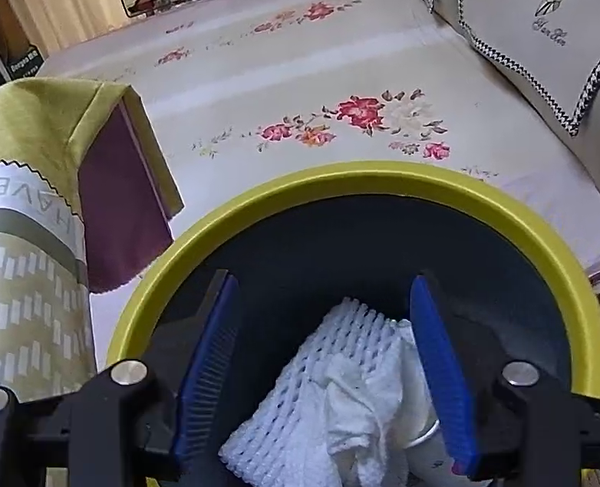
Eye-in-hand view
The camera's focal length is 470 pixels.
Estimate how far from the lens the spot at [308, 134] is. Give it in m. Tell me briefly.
Along the camera's viewing axis, the spot at [308, 134] is 1.114 metres out.

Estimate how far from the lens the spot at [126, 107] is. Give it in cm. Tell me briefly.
The camera is separated from the spot at [126, 107] by 46.2 centimetres.

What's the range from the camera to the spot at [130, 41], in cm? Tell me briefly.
The range from the camera to the spot at [130, 41] is 196.0 centimetres.

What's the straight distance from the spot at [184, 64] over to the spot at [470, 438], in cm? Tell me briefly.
Measured in 3D, the distance from the spot at [184, 64] to the spot at [470, 438] is 172.1 centimetres.

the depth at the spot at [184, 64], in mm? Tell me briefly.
From the viewpoint of this photo, the spot at [184, 64] is 1588 millimetres away.

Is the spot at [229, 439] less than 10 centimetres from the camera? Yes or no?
no

